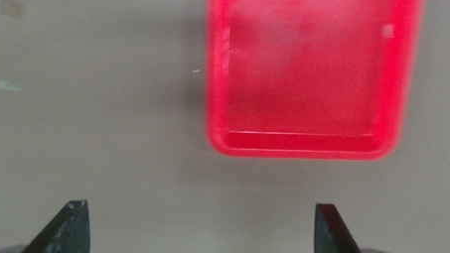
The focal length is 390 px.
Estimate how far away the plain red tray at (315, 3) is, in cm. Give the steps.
Actual size: about 26.4 cm
Opposite edges: (209, 27), (417, 33)
Size in the image = sqrt((417 - 209)^2 + (33 - 27)^2) = 208 px
Depth = focal length * actual size / size in the image = 390 * 26.4 / 208 = 49.5 cm
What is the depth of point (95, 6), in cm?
50.7
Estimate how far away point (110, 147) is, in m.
0.568
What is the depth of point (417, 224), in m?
0.602
